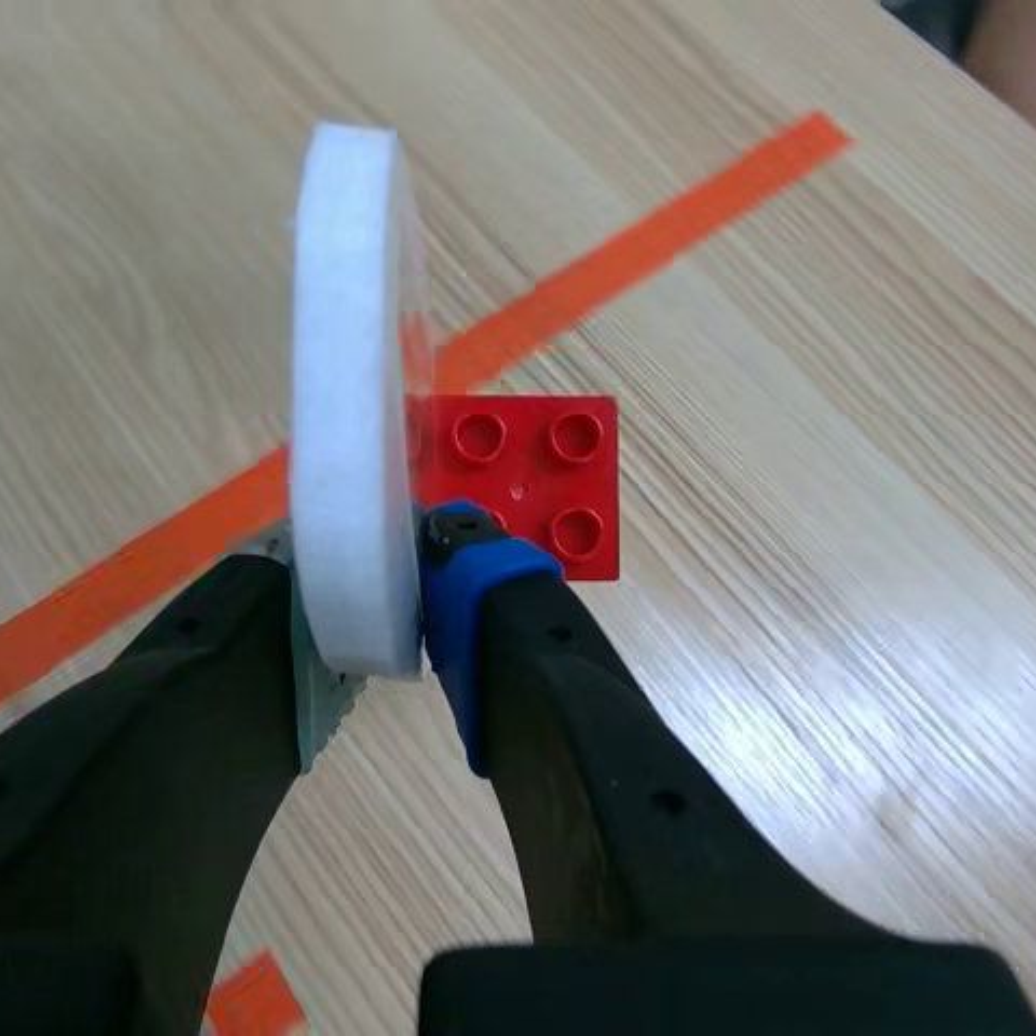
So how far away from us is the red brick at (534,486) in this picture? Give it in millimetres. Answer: ~151 mm
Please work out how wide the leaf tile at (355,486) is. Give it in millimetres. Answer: ~13 mm
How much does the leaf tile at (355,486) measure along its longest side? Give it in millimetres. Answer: ~63 mm
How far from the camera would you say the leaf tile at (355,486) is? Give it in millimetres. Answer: ~89 mm
